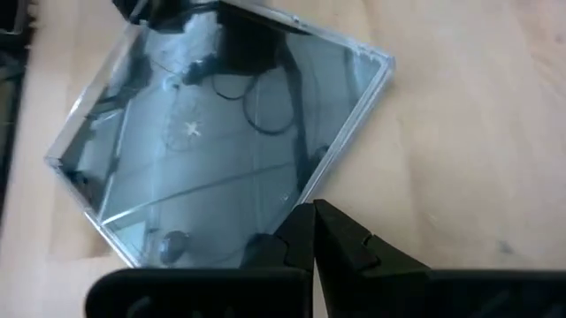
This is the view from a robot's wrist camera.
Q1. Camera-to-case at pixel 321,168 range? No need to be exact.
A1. 12 centimetres

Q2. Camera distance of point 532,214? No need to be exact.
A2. 9 centimetres

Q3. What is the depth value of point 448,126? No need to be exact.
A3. 11 centimetres

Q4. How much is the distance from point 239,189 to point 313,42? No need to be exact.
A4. 8 centimetres

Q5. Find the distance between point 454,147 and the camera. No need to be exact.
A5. 10 centimetres

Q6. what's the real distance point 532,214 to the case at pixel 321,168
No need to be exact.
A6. 7 centimetres

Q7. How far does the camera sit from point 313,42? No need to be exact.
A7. 14 centimetres

